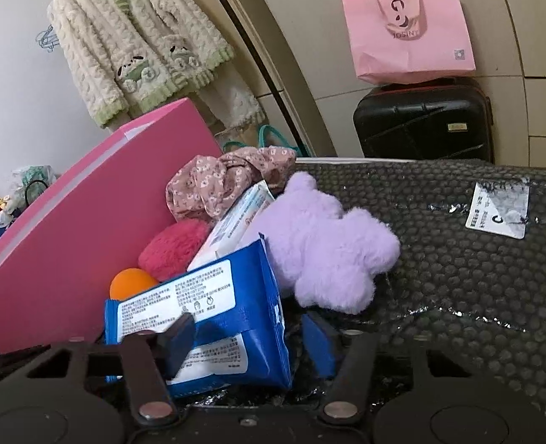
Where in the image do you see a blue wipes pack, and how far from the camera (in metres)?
(209, 319), 0.157 metres

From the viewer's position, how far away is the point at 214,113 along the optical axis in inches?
48.19

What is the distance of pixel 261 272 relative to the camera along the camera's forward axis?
16.3 centimetres

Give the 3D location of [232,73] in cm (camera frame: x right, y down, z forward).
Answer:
(-15.0, -58.9, 113.7)

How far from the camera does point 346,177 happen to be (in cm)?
25.6

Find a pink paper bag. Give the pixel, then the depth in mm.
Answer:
(407,28), 595 mm

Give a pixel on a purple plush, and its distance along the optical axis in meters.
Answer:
(328, 248), 0.157 meters

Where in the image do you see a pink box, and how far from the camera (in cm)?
[76, 251], 21.1 cm

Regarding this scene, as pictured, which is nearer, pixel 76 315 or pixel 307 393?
pixel 307 393

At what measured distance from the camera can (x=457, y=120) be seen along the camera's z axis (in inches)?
23.38

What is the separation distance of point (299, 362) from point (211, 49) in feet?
3.611

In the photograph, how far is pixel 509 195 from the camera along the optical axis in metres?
0.157

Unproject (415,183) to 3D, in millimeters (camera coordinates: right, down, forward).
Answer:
(103, -29, 210)

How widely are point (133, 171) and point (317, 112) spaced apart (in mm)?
1063

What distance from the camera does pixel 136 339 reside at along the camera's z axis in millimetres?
89

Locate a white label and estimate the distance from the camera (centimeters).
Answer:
(498,209), 15.6 centimeters

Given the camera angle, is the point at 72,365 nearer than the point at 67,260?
Yes

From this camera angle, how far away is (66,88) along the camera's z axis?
1192 mm

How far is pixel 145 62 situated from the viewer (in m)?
0.867

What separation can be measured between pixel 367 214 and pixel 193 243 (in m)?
0.128

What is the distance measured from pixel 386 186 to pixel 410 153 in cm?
57.6

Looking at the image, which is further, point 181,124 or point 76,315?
point 181,124

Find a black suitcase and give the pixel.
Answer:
(420,121)
